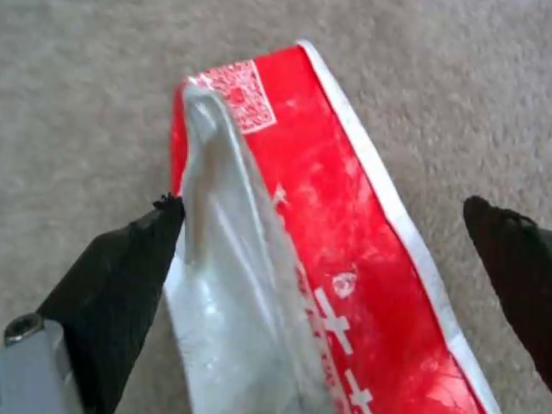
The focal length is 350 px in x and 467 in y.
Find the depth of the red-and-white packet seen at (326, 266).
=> around 0.123 m
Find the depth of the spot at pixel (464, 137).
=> around 0.169 m
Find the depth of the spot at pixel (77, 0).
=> around 0.181 m
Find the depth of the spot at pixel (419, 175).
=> around 0.162 m
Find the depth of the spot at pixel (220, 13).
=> around 0.183 m
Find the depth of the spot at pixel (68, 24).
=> around 0.177 m
